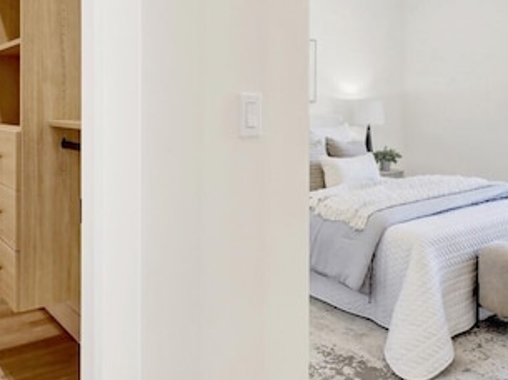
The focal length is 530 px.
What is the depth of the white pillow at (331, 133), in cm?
463.9
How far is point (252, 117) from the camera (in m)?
1.428
